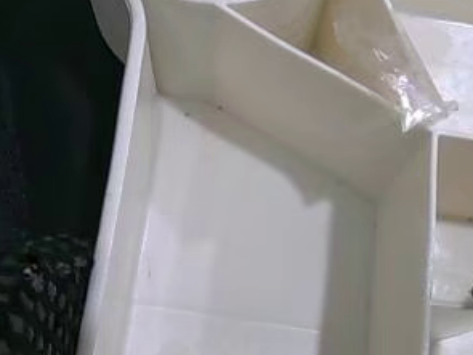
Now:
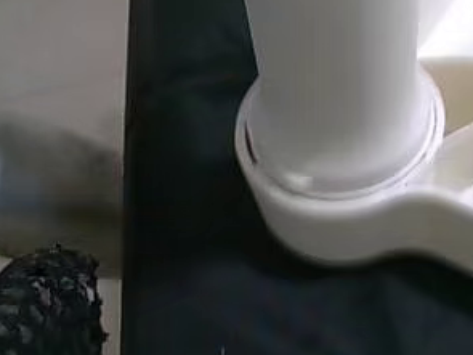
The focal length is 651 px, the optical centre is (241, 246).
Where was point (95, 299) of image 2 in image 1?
on the gripper
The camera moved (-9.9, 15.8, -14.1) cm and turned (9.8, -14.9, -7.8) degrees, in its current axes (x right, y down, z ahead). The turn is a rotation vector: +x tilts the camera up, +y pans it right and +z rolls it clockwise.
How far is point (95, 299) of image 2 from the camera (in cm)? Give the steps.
Same point in image 1: it moves with the camera, so can't triangulate
Estimated depth ≈ 9.8 cm
